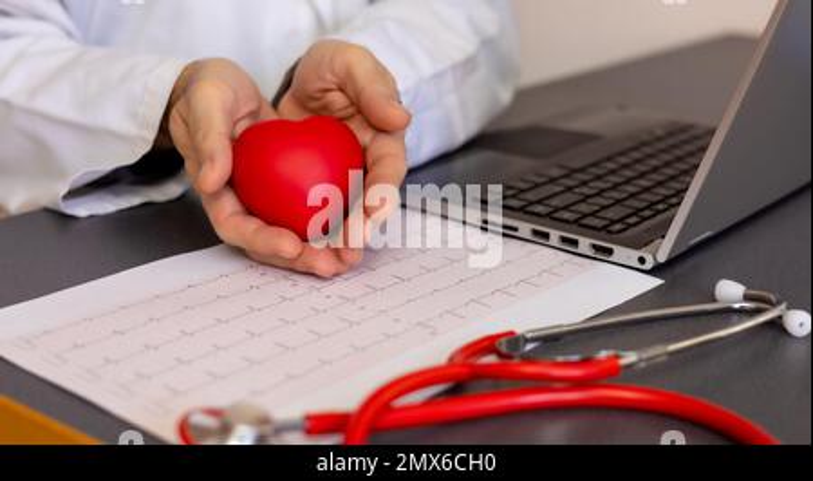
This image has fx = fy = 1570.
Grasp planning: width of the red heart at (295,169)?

Around 9.5cm across.

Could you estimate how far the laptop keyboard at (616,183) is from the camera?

128.5cm from the camera.

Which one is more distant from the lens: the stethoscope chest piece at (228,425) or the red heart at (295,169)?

The red heart sits farther back.

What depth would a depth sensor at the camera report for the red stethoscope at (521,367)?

About 91.4cm from the camera.

